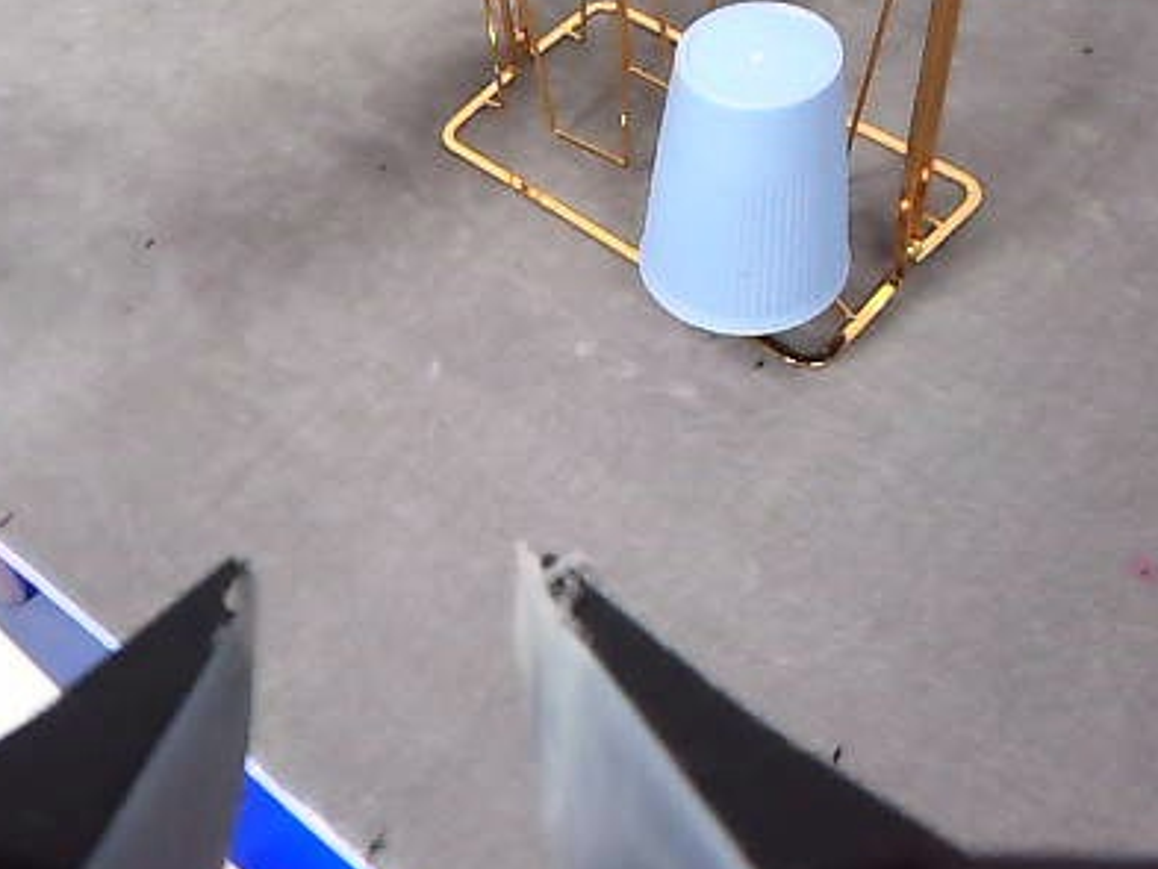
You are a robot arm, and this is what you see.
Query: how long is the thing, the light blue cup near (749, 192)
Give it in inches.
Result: about 4.9 inches
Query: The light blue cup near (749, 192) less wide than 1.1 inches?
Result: no
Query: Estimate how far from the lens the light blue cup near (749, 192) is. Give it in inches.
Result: about 18.2 inches
